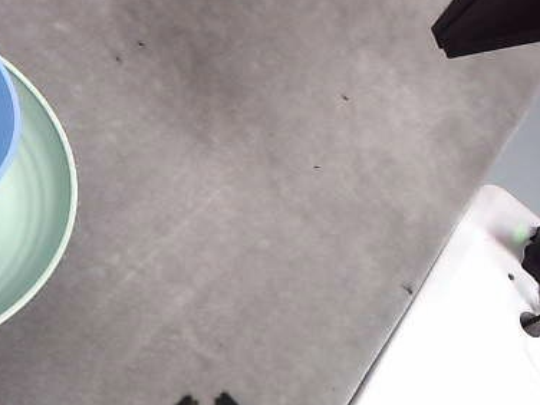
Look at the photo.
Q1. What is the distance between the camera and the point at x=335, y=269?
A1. The camera is 43.3 centimeters from the point at x=335, y=269.

